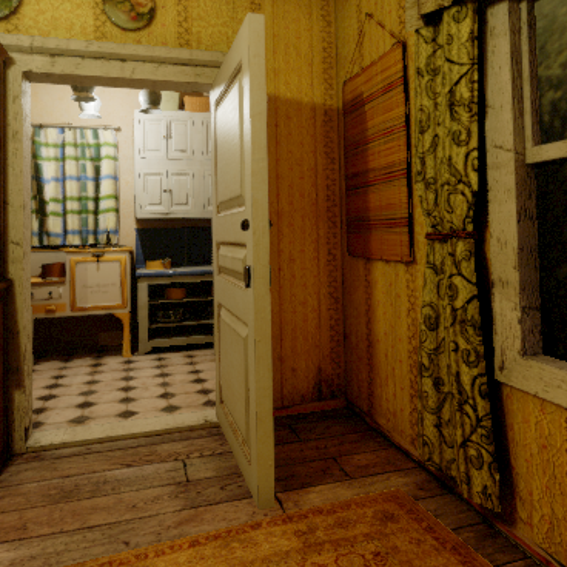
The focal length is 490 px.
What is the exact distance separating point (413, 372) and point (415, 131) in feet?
3.93

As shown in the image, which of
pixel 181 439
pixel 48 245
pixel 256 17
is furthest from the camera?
pixel 48 245

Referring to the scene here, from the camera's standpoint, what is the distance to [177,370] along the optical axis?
14.5 feet

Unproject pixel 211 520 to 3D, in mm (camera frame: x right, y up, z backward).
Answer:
(-295, -953, -2196)

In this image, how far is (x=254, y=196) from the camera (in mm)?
2061

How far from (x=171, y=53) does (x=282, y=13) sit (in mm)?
818

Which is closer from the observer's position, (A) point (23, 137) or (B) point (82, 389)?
(A) point (23, 137)

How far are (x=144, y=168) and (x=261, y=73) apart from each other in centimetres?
322

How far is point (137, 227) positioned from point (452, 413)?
420 cm

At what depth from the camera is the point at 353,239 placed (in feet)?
10.1

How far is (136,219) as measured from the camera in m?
5.27

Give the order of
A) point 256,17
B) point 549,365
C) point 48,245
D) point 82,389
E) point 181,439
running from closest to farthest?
point 549,365 → point 256,17 → point 181,439 → point 82,389 → point 48,245

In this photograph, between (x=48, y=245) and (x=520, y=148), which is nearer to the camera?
(x=520, y=148)

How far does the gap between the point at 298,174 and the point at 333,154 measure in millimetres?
292

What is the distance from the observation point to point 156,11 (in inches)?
111

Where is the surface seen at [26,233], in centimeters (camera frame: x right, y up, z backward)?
(-148, 31, -283)

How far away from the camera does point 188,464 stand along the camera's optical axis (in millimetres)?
2688

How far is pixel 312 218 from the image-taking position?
3.25m

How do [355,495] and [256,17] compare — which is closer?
[256,17]

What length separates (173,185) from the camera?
198 inches

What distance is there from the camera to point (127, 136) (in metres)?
5.30

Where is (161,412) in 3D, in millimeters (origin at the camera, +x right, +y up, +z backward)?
(-815, -827, -3441)

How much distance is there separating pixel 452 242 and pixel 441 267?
15 centimetres
